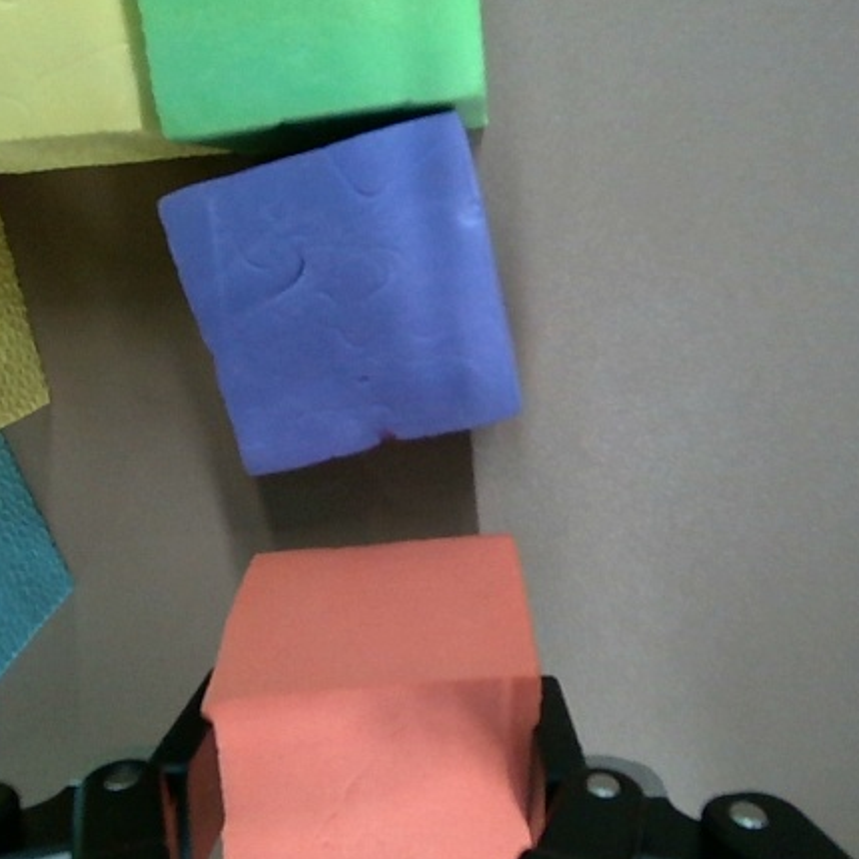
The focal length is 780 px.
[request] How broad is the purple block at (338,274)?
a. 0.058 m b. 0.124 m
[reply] a
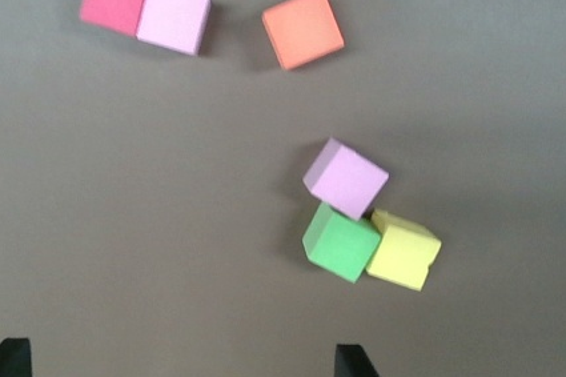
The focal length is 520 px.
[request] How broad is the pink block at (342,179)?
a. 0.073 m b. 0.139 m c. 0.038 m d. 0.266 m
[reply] a
